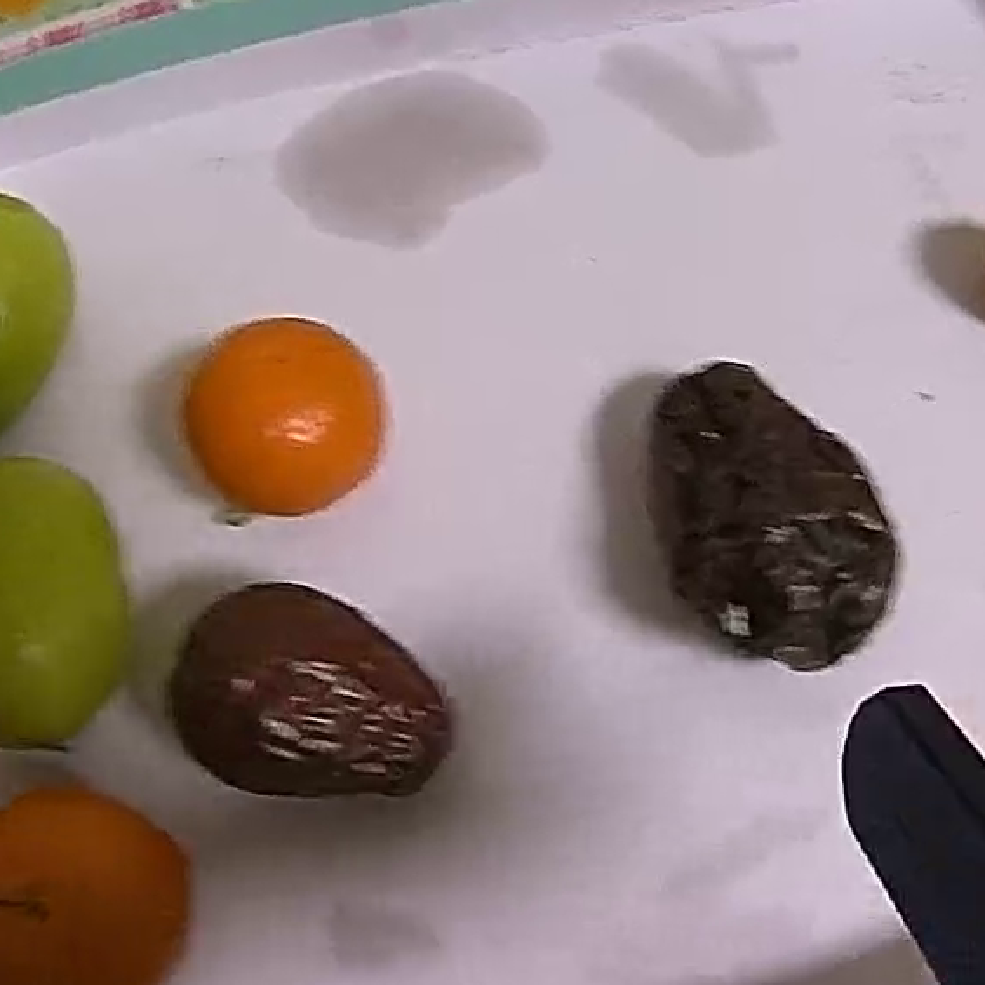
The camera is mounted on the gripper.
Question: Moving sideways at a steady speed, the dark brown wrinkled fruit near (289, 696) would exit the picture slowest by heading which way, left or right?
Answer: right

Question: If I pad the canvas so the dark brown wrinkled fruit near (289, 696) ends up centred, which side needs no padding, left or right?
Answer: right

